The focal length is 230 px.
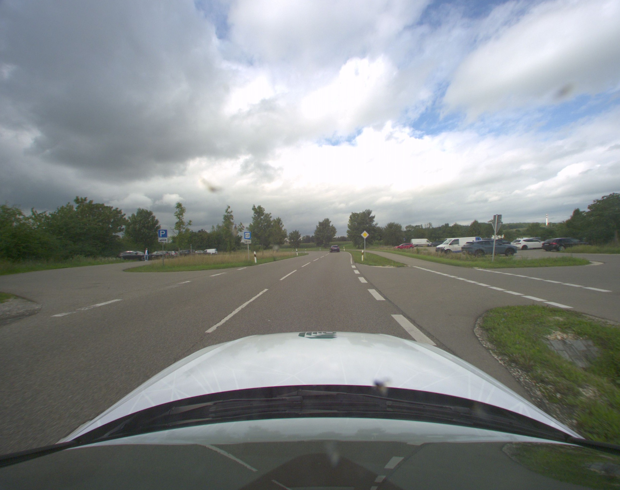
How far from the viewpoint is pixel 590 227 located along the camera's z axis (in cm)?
2251

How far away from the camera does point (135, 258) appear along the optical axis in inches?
1341

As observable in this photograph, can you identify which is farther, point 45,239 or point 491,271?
point 45,239

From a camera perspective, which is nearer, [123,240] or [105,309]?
[105,309]

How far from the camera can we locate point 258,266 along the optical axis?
16524 millimetres

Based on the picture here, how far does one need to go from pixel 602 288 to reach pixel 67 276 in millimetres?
24584

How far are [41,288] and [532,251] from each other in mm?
38101

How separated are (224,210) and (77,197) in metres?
27.6

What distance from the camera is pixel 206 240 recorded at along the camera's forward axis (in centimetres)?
7185

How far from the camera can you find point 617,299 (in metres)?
6.02

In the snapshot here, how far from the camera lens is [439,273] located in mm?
11649

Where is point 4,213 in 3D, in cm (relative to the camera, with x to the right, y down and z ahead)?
(-2972, -288, 2228)

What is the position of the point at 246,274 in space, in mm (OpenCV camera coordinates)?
(-3521, 1554, 12019)

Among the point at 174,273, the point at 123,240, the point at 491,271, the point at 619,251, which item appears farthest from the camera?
the point at 123,240

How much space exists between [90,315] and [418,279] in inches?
411

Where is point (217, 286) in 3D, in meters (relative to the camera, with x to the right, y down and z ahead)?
(-3.46, 1.52, 8.26)

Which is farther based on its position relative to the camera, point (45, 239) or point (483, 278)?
point (45, 239)

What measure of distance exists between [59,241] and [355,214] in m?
60.4

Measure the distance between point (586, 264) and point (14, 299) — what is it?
82.7 feet

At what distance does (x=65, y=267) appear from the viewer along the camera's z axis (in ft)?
70.4

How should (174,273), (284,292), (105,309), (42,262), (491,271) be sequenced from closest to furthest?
1. (105,309)
2. (284,292)
3. (491,271)
4. (174,273)
5. (42,262)

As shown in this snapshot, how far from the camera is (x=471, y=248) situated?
21.5 meters

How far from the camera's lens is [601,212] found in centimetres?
2166
